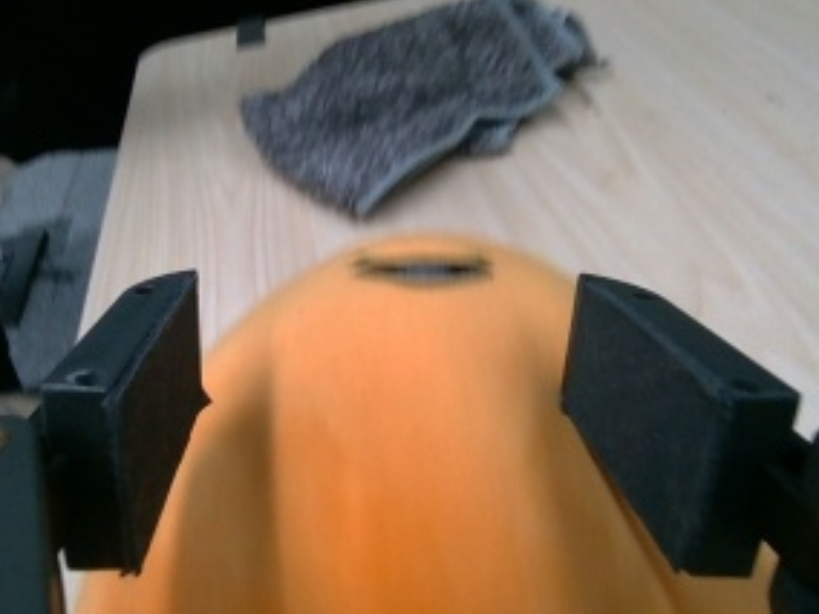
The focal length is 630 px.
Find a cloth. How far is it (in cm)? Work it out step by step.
Position in the image: (422, 90)
Endpoints: (271, 167), (575, 21)
Size in the image = sqrt((575 - 271)^2 + (167 - 21)^2) = 337 px
True size: about 17.5 cm
Distance from the camera = focal length * true size / size in the image = 630 * 17.5 / 337 = 32.7 cm
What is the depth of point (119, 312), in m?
0.086
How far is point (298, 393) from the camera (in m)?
0.103
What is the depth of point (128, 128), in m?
0.393
